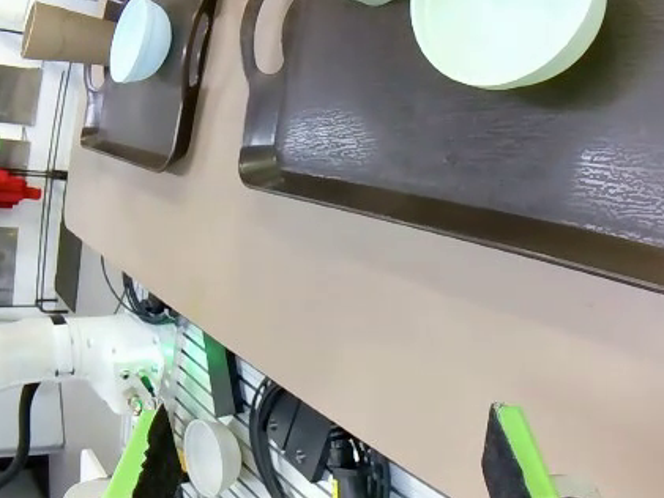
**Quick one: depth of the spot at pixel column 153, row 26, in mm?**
Approx. 619 mm

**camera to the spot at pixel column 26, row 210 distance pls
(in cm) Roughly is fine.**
Approx. 379 cm

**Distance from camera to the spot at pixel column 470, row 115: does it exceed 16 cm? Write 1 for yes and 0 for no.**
1

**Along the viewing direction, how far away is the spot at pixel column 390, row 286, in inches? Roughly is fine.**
Approx. 15 in

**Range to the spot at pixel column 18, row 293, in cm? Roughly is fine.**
Approx. 386 cm

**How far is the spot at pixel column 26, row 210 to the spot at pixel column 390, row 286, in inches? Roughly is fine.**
Approx. 162 in

